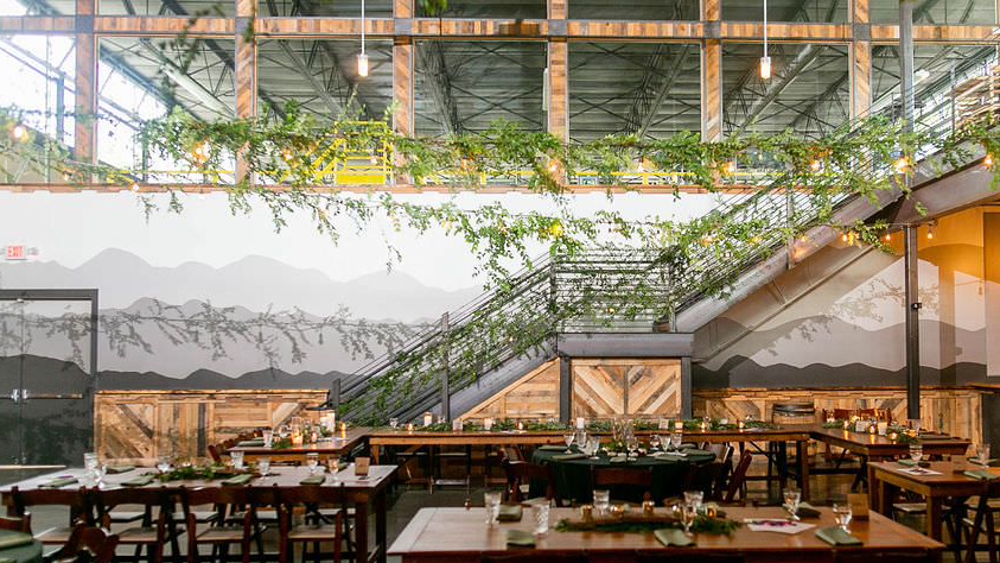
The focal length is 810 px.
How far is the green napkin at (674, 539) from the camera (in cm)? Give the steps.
Edge pixels: (655, 537), (693, 537)
Physical size ≈ 18.3 cm
Size in pixels = 693 − 655 = 38 px
Depth = focal length × physical size / size in pixels = 810 × 18.3 / 38 = 390.1 cm
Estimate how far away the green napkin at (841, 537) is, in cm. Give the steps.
Edge pixels: (815, 528), (862, 545)
Physical size ≈ 23.8 cm
Size in pixels = √((862 − 815)² + (545 − 528)²) = 50 px
Depth = focal length × physical size / size in pixels = 810 × 23.8 / 50 = 385.6 cm
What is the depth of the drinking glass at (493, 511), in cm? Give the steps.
Edge pixels: (492, 491), (492, 526)
Physical size ≈ 18.4 cm
Size in pixels = 526 − 491 = 35 px
Depth = focal length × physical size / size in pixels = 810 × 18.4 / 35 = 425.8 cm
